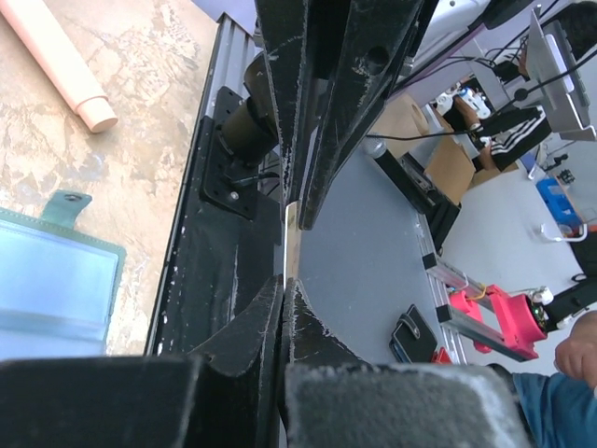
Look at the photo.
### how far is the spot at pixel (334, 133) from the spot at pixel (27, 314) in real life
(Unit: metres)
0.218m

### Does the spot at pixel (384, 207) lie farther from the camera than the spot at pixel (27, 314)?
yes

### Please determine whether the spot at pixel (133, 335) is closer to the camera than the spot at pixel (334, 133).
no

